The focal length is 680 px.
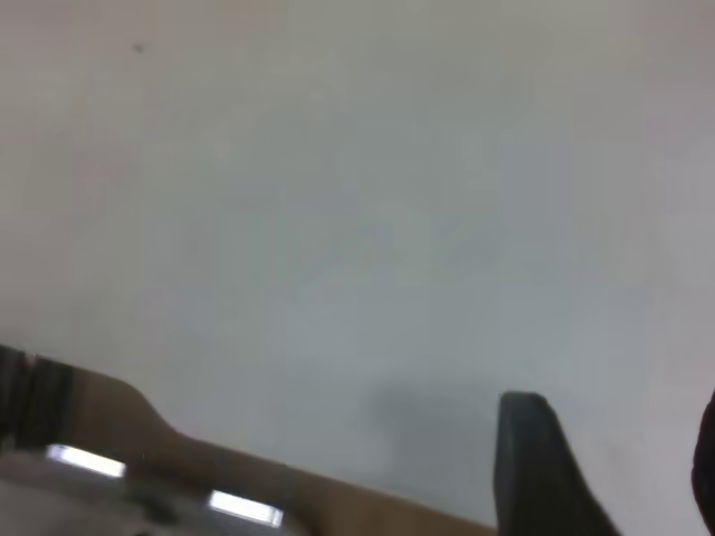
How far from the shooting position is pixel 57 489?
18.85 inches

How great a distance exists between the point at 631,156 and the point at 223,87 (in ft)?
1.026

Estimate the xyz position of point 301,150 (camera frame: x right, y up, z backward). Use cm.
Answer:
(-3.8, 9.4, -51.5)

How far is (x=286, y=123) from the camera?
0.517 meters

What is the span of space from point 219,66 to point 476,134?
203mm

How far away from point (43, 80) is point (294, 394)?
30.4 centimetres

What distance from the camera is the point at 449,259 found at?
0.505 m

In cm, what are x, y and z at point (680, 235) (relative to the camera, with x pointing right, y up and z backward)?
(24.5, 2.9, -50.9)

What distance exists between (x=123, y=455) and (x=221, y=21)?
13.03 inches

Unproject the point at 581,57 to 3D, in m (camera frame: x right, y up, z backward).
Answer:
(0.176, 0.166, -0.525)

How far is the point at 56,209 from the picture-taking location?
50.8 centimetres

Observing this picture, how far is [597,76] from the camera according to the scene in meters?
0.523

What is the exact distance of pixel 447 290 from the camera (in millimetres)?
502

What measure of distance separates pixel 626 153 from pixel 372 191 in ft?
0.634

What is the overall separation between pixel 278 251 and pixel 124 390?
14.9cm

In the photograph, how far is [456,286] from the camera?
503 millimetres

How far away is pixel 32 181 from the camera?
51.1cm

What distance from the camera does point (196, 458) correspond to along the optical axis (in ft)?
1.591
